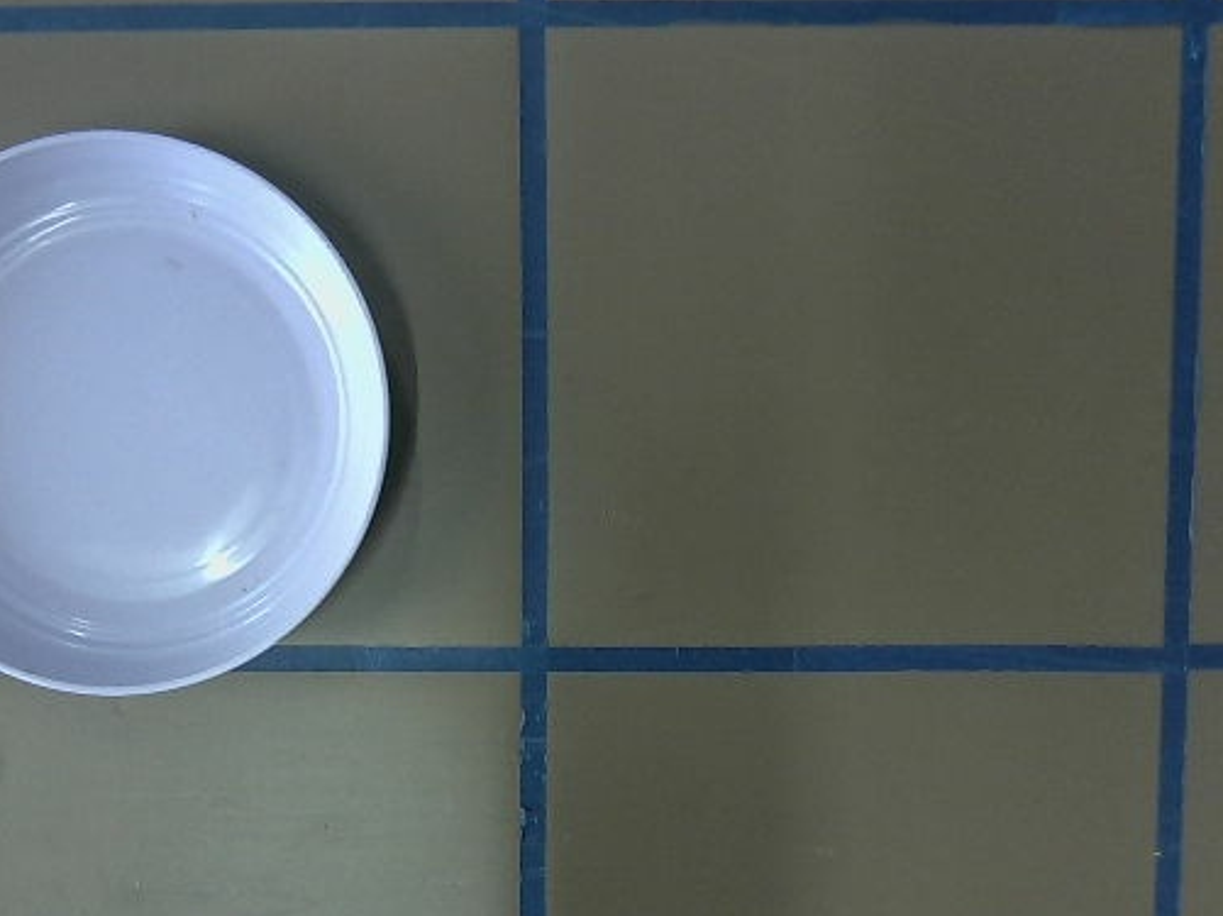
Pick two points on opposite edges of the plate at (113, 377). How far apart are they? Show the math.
Actual size ≈ 19.5 cm
Opposite edges: (109, 133), (109, 692)
Apparent size = 692 - 133 = 559 px
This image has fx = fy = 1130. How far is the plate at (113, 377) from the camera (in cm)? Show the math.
Depth = focal length · actual size / apparent size = 1130 · 19.5 / 559 = 39.4 cm
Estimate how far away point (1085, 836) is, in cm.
42.1
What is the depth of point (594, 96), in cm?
41.2
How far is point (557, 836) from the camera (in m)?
0.42
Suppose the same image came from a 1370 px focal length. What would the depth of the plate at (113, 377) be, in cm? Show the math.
Depth = focal length · actual size / apparent size = 1370 · 19.5 / 559 = 47.8 cm
